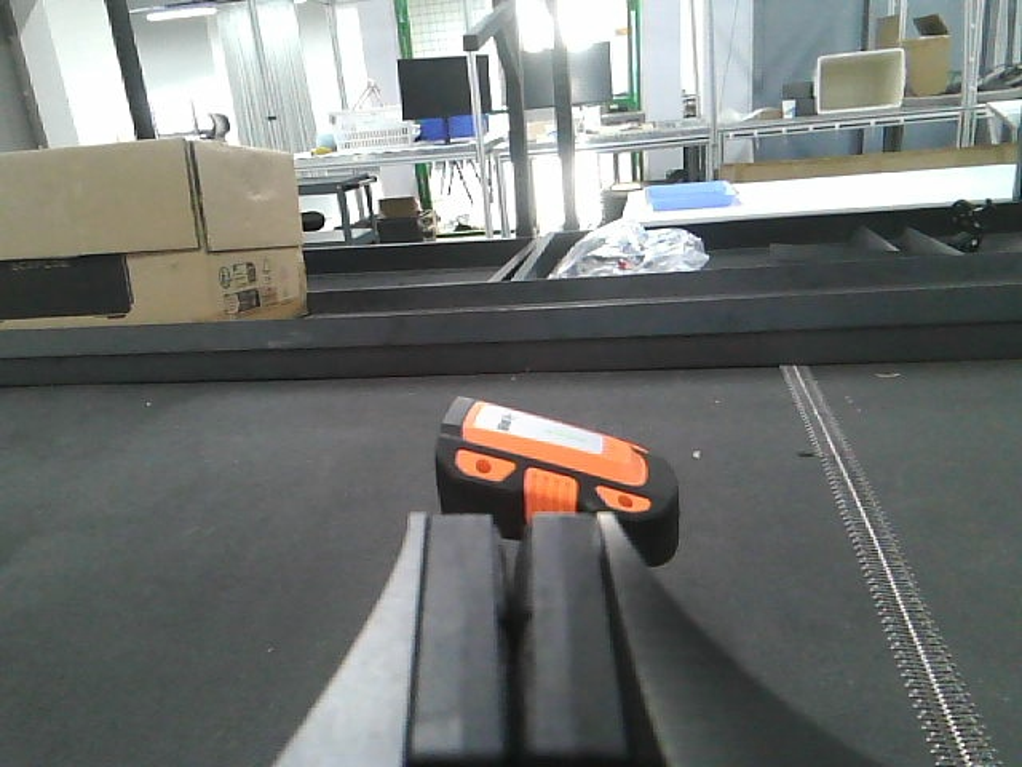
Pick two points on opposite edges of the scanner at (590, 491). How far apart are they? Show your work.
Actual span ≈ 10.2 cm
Edges: (434, 455), (680, 513)
Span in the image = √((680 - 434)² + (513 - 455)²) = 253 px
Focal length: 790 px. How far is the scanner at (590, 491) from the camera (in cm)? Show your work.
Distance = focal length × actual span / span in the image = 790 × 10.2 / 253 = 31.8 cm
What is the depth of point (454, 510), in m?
0.314
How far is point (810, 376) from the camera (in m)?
0.803
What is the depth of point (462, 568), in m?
0.103
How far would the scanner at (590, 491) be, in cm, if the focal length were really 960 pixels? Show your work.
Distance = focal length × actual span / span in the image = 960 × 10.2 / 253 = 38.7 cm
